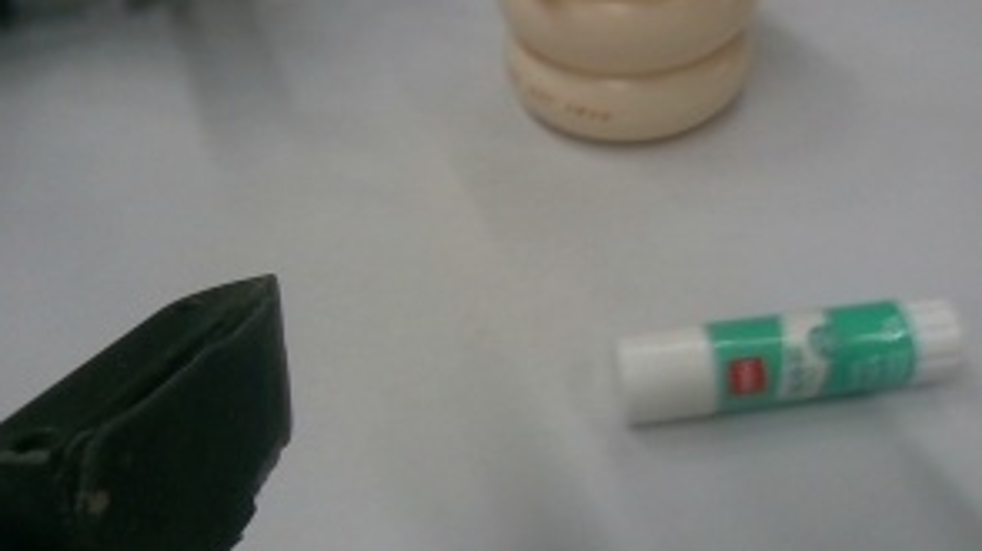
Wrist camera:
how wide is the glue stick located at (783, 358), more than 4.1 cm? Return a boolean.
false
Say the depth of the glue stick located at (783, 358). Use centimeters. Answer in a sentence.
The distance from the camera to the glue stick located at (783, 358) is 19.7 cm.
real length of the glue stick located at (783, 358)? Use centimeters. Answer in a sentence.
In the real world, the longest dimension of the glue stick located at (783, 358) is about 9.4 cm.
